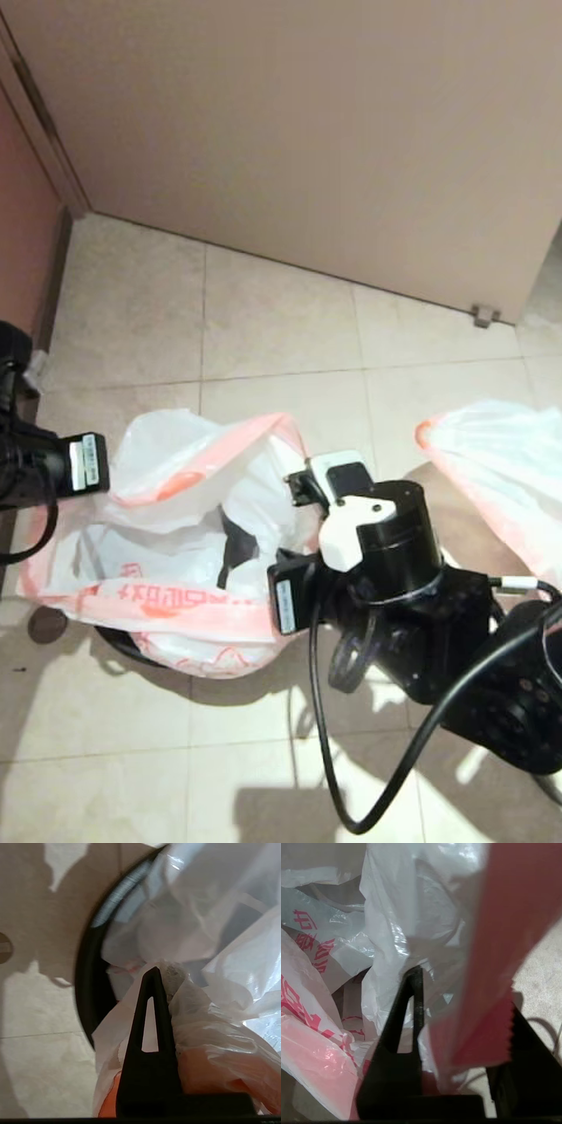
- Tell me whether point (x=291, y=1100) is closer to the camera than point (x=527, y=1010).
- No
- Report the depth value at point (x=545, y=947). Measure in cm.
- 43.6 cm
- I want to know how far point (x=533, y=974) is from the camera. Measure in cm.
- 44.4 cm
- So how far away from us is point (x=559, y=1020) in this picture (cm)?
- 42.8 cm
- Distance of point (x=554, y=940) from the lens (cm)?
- 43.0 cm
